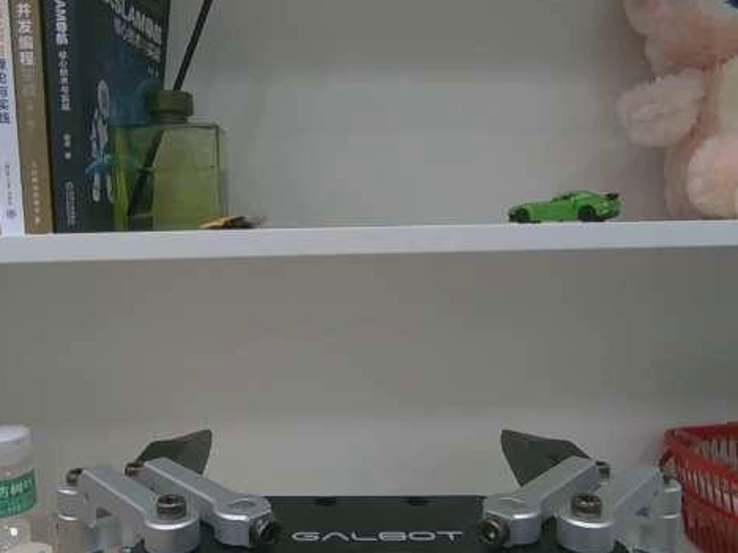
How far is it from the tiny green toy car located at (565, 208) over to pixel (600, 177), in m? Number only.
0.240
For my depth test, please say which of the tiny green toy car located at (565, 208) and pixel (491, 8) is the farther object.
pixel (491, 8)
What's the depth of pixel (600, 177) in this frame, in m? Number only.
0.693
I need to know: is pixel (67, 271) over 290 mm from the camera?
Yes
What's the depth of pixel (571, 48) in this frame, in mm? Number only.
679
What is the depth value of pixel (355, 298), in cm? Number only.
66.6
